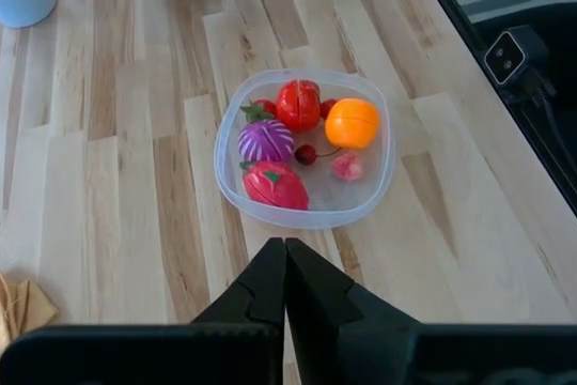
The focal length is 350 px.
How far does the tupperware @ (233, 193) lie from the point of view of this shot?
0.363 metres
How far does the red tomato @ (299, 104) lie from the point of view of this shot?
0.355 metres
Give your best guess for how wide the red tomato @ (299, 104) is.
0.047 metres
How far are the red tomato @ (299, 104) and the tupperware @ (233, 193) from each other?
0.114 metres
